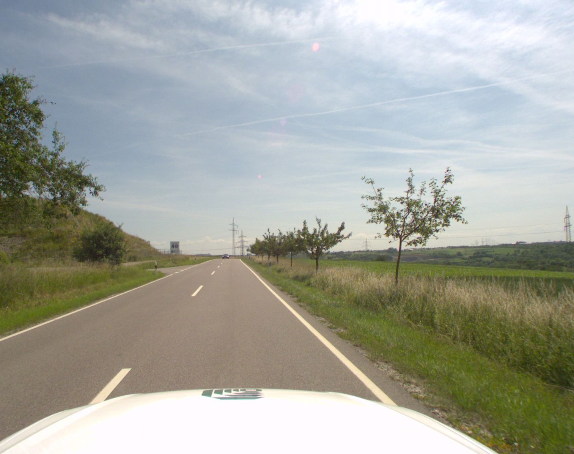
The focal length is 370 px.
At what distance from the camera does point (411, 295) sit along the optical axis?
10.0 meters

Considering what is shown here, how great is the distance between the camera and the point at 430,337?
23.6 feet

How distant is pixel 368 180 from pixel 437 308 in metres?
5.47

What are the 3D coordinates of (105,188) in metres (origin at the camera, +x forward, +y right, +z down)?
(13.64, -7.18, -1.50)

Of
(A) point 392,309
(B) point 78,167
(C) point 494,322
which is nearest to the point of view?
(C) point 494,322

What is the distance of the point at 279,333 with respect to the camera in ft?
22.2

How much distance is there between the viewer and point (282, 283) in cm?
1739

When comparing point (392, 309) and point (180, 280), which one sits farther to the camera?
point (180, 280)

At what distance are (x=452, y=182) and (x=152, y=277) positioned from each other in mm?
16795

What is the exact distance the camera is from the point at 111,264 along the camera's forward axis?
2190 centimetres

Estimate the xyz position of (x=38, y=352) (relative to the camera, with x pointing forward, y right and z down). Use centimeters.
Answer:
(515, -391, 196)

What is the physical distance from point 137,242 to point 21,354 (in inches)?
2934

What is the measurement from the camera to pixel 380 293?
1192cm

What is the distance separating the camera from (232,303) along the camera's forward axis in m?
10.8

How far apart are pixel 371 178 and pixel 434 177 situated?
1853 mm

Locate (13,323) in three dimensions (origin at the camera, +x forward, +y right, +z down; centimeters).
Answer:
(723, -609, 211)

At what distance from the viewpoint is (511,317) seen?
645 cm

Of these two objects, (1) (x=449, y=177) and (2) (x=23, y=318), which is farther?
(1) (x=449, y=177)

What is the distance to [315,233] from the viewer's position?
911 inches

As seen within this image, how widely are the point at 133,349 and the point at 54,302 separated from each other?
26.3 ft

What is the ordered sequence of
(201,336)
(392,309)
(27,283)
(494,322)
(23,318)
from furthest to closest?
(27,283) > (392,309) > (23,318) > (494,322) > (201,336)

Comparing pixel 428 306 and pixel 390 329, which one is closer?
pixel 390 329

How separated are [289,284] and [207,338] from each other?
10605mm
